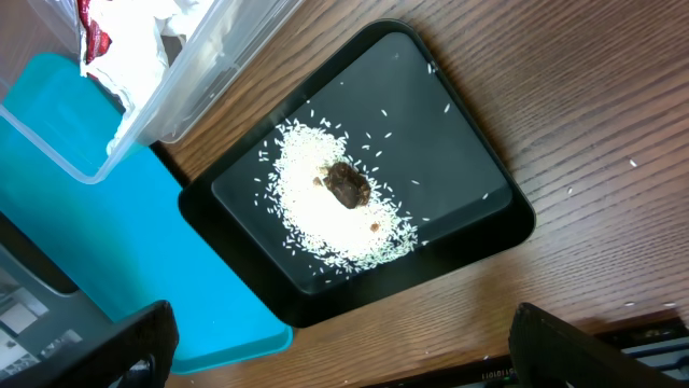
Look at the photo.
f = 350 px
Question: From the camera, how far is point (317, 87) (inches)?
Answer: roughly 11.1 in

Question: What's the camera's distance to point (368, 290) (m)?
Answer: roughly 0.342 m

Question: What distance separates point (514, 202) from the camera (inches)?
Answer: roughly 10.9 in

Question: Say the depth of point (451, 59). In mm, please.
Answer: roughly 247 mm

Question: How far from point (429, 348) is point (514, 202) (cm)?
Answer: roughly 20.3 cm

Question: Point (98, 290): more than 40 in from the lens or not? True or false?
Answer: false

